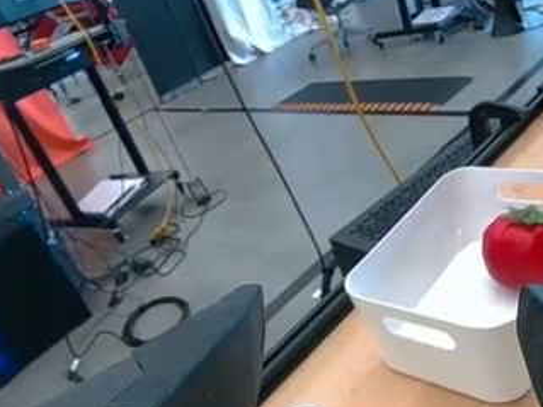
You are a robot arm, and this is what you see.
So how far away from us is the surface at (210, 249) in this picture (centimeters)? Approx. 275.3 cm
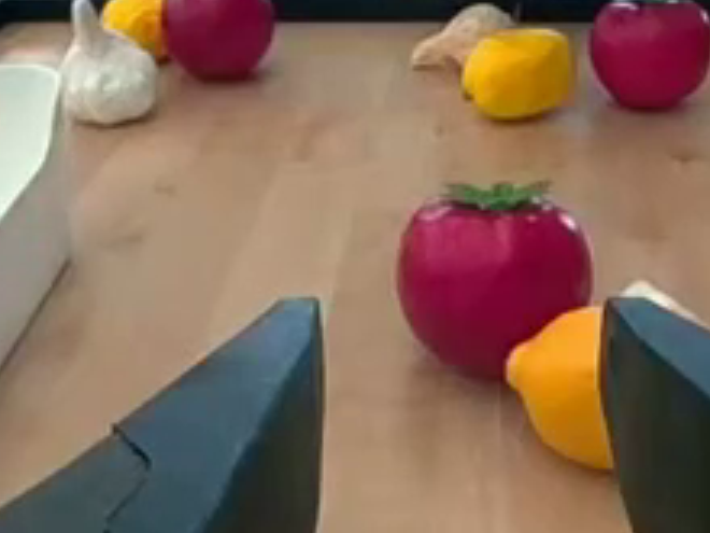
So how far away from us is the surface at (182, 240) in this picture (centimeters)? Approx. 48.7 cm
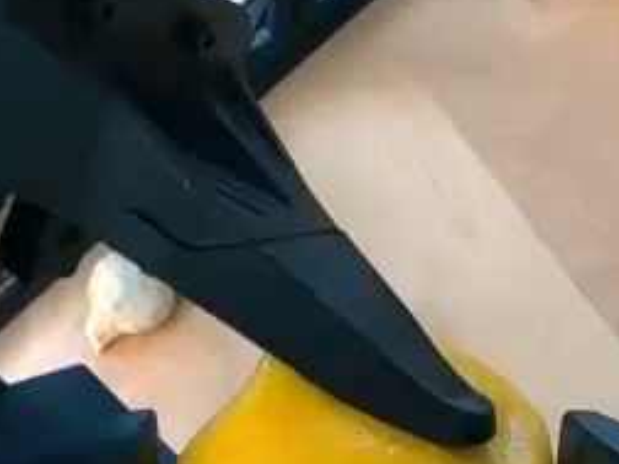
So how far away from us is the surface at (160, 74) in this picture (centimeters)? Approx. 11.7 cm
